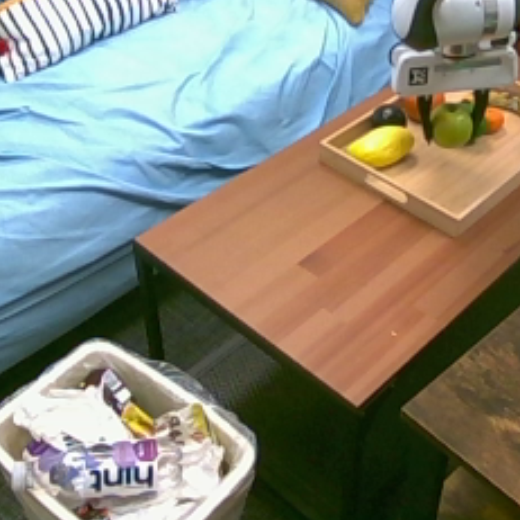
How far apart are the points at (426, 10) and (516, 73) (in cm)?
29.1
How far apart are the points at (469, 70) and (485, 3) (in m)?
0.198
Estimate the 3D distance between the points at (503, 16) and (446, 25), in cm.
8.3
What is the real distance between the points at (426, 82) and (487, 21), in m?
0.198
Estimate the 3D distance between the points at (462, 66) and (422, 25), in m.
0.216
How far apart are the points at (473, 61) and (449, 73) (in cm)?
4.2
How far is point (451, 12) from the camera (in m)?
1.191
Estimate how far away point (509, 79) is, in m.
1.406
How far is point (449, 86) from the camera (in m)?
1.397
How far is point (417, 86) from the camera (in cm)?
138.9
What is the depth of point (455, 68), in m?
1.385
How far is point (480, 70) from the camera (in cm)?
139.1
